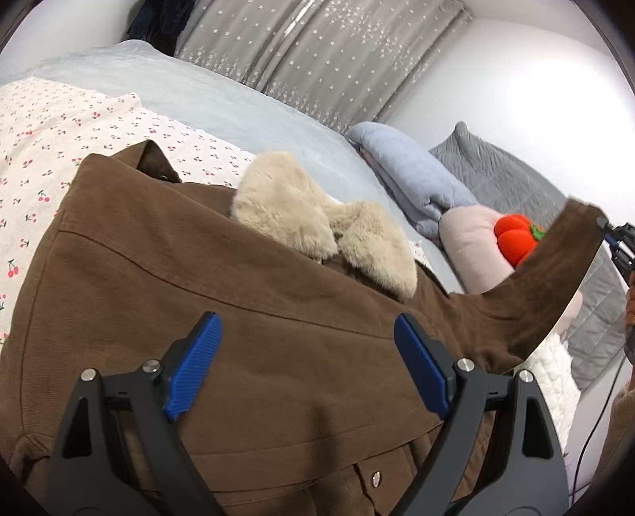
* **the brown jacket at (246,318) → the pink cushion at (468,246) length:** 66.2 centimeters
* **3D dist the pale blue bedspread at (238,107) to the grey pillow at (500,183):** 131.7 centimeters
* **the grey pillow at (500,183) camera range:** 98.5 centimeters
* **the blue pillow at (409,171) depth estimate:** 75.9 centimeters
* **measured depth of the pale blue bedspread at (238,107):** 56.3 centimeters
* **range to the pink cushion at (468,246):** 58.8 centimeters
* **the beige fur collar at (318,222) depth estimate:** 25.0 centimeters
